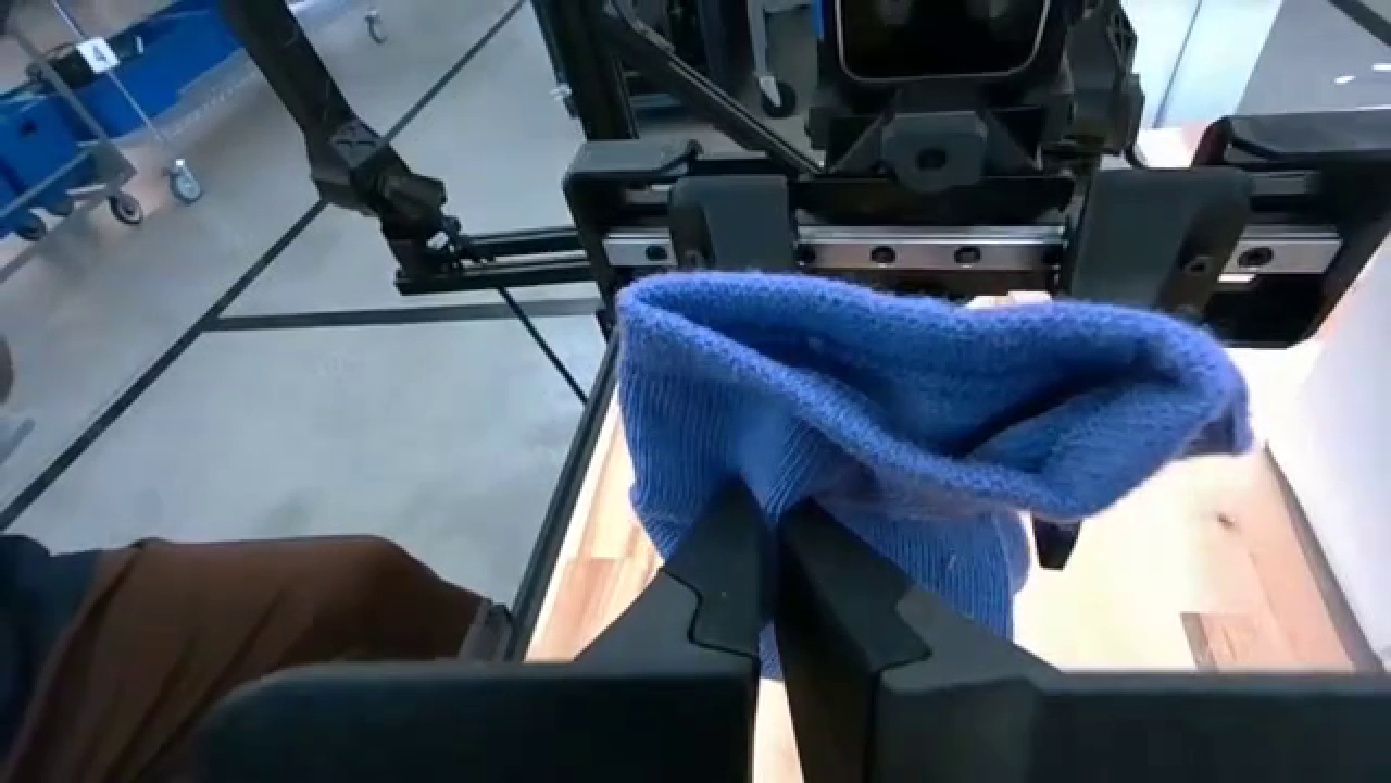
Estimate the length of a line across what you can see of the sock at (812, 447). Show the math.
Actual span: about 6.7 cm
Edges: (625, 430), (1144, 479)
Apparent span = sqrt((1144 - 625)^2 + (479 - 430)^2) = 521 px
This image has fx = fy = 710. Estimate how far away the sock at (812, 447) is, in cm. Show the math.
Depth = focal length * actual span / apparent span = 710 * 6.7 / 521 = 9.1 cm
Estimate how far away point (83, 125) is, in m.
2.909
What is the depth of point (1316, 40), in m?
2.216
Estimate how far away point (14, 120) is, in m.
2.671
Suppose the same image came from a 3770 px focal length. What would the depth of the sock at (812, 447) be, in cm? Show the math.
Depth = focal length * actual span / apparent span = 3770 * 6.7 / 521 = 48.5 cm
